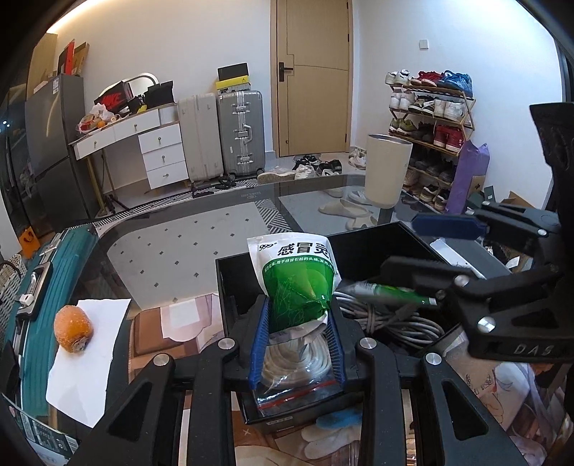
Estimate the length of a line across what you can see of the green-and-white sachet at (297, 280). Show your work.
True size ≈ 6.4 cm
Edge pixels: (287, 232), (311, 341)
Size in pixels = sqrt((311 - 287)^2 + (341 - 232)^2) = 112 px
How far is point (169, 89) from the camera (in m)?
1.142
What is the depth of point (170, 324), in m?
0.190
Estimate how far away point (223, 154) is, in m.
1.589
